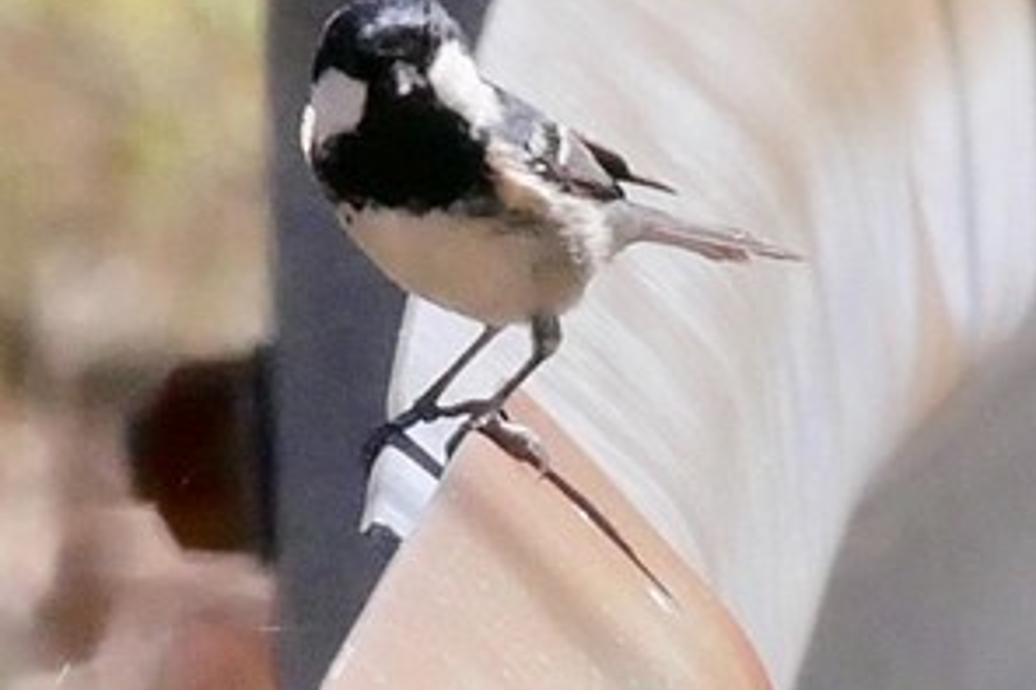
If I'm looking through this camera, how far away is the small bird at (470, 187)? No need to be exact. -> 94 cm
